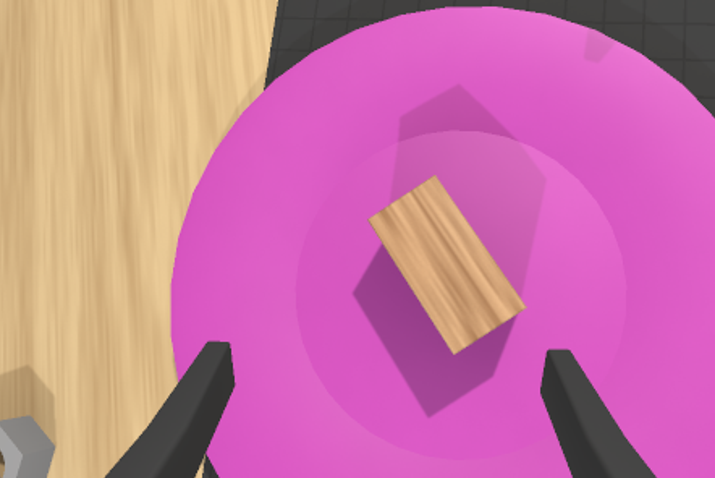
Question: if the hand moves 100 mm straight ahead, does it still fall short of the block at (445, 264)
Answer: no

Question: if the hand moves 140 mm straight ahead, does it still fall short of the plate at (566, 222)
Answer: no

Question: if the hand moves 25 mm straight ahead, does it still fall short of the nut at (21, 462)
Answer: yes

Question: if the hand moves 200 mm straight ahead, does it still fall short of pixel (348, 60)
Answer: no

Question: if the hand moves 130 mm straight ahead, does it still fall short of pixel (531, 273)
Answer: no

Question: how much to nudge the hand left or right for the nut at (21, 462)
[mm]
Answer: left by 144 mm

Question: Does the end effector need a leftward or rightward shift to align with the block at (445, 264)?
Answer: right

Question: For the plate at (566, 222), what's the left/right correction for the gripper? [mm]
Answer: right by 67 mm

